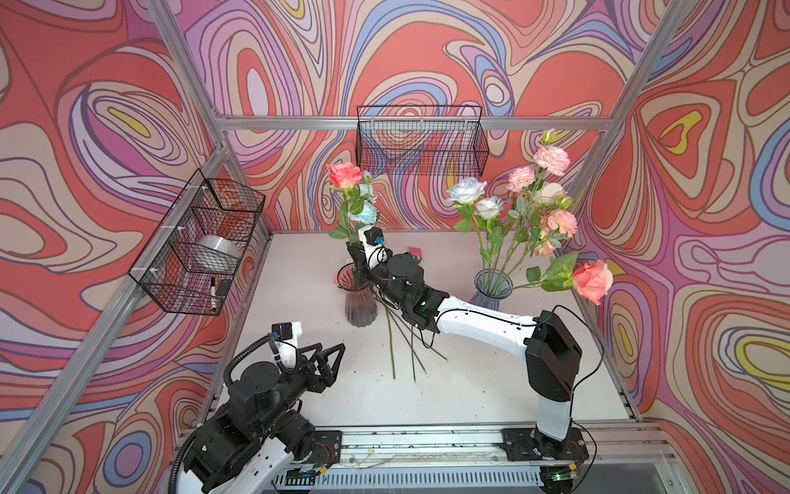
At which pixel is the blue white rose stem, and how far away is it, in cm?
(487, 210), 74.4 cm
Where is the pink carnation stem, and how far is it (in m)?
(527, 180), 0.699 m
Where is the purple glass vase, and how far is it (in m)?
(492, 285), 0.845 m
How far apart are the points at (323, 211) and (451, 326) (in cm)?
80.4
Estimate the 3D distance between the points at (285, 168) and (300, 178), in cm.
5.8
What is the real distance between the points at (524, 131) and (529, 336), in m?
0.757
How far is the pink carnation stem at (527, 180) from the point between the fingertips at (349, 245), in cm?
44.7
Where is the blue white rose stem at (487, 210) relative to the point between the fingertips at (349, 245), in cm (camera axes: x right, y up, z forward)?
34.0, 8.7, 0.3
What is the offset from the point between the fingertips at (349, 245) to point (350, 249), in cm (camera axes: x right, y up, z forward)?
0.4, -1.0, -1.4
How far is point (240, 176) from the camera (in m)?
1.034
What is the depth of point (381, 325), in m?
0.969
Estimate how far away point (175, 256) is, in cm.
71.3
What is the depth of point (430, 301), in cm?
62.0
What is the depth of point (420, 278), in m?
0.584
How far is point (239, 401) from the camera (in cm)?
44.3
